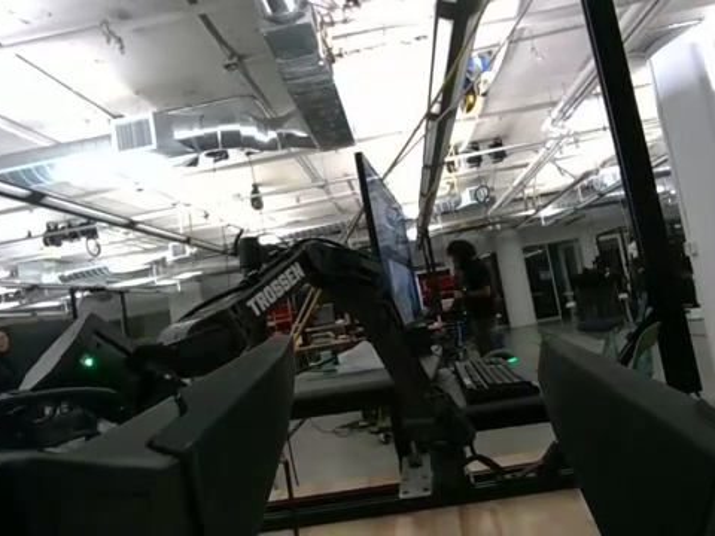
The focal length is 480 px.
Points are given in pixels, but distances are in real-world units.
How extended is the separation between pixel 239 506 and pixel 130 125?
4000 millimetres

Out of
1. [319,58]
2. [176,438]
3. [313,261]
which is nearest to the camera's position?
[176,438]

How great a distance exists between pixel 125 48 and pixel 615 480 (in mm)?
3597

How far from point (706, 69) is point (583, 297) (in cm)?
244.2

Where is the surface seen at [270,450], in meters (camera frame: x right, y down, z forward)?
(-0.016, 0.033, 0.088)

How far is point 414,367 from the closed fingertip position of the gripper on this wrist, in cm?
58.8

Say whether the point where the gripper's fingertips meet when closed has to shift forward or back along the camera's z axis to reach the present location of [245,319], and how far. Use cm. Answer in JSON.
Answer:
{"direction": "forward", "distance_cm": 38.3}

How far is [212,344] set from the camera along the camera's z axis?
0.463m

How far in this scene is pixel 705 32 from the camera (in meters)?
3.305

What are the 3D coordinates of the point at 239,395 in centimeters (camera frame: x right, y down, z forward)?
(-1.9, 2.0, 7.6)

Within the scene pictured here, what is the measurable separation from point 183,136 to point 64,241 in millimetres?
2745

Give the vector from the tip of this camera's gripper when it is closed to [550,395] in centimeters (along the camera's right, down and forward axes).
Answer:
(2.6, 0.6, -1.0)

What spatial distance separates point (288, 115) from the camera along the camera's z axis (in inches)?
152.14

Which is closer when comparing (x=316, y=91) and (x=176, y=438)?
(x=176, y=438)

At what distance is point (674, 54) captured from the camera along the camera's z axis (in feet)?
11.308

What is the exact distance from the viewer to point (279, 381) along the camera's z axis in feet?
0.301

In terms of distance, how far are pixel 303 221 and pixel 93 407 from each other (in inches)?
211.83

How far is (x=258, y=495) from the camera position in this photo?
0.274 ft

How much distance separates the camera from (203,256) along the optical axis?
5.633 meters

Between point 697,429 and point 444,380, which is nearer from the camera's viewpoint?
point 697,429

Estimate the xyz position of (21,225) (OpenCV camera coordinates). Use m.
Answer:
(-3.556, -0.447, 5.196)

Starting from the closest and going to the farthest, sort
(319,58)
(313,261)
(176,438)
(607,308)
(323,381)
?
(176,438) → (313,261) → (323,381) → (319,58) → (607,308)

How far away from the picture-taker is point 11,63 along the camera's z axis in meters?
3.035

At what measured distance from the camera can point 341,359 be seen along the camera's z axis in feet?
4.668

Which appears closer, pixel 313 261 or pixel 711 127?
pixel 313 261

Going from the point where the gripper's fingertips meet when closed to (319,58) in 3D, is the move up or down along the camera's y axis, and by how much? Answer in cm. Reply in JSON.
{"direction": "up", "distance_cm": 122.9}

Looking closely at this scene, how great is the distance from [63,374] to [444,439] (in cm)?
54.5
